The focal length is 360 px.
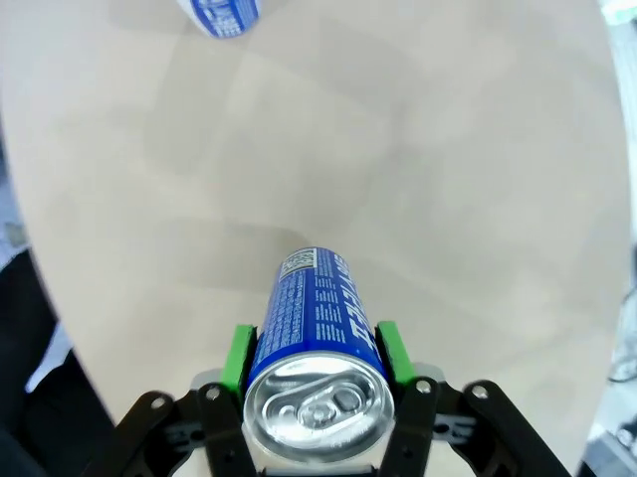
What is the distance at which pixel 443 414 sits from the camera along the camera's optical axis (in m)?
0.096

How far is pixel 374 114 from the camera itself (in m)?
0.251

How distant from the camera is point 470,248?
285mm

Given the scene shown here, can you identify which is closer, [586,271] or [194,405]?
[194,405]

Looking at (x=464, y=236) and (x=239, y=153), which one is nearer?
(x=239, y=153)

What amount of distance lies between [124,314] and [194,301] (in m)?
0.068

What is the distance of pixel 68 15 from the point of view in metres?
0.205

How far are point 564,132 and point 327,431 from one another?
317 millimetres

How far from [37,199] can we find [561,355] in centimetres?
55.2

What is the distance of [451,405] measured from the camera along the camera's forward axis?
0.321ft

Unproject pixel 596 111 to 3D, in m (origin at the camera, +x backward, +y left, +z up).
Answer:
(-0.259, -0.274, 0.131)

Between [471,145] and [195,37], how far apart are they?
0.746 ft

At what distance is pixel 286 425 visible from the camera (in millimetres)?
109

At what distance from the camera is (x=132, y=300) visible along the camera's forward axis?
10.84 inches

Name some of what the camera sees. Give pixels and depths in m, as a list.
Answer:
- can (218, 15): 0.182 m

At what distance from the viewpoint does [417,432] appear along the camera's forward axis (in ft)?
0.266

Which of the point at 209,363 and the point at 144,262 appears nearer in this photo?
the point at 144,262

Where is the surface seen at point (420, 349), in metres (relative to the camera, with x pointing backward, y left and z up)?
(-0.307, -0.093, -0.094)
